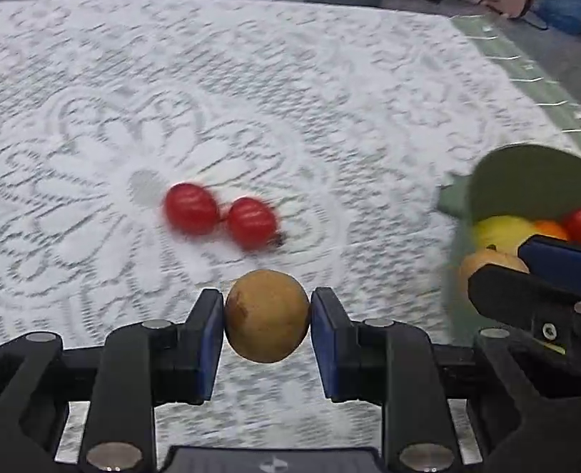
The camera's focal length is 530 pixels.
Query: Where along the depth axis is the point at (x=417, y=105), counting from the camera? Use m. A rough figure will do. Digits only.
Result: 0.49
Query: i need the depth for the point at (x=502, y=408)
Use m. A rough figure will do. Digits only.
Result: 0.08
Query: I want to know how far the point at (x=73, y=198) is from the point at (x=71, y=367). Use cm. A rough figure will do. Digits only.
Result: 24
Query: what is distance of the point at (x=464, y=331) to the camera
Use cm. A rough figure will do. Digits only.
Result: 27
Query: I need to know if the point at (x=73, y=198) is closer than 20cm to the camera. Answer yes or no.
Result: no
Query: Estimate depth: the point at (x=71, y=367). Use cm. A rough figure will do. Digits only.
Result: 9
